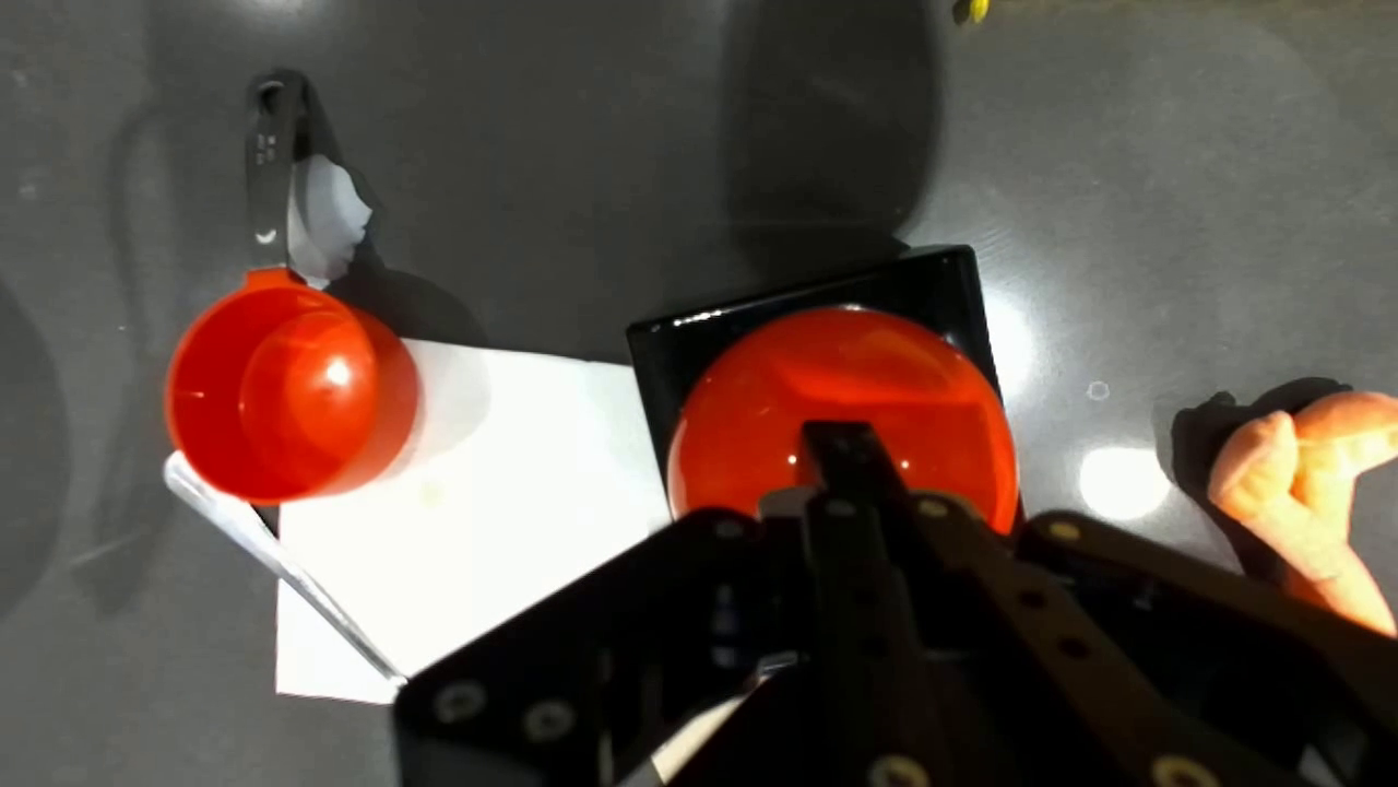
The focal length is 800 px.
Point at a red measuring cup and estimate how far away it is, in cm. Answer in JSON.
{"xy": [293, 375], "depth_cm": 30.1}
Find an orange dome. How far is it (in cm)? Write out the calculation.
Pixel: (832, 364)
Opposite edges: (683, 409), (1007, 425)
Span in pixels = √((1007 − 683)² + (425 − 409)²) = 324 px
Actual span ≈ 7.9 cm
Depth = focal length × actual span / span in pixels = 800 × 7.9 / 324 = 19.5 cm
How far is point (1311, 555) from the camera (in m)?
0.25
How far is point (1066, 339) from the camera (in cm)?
28.1
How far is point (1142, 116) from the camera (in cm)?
26.7
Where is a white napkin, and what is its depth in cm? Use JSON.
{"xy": [517, 495], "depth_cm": 30.5}
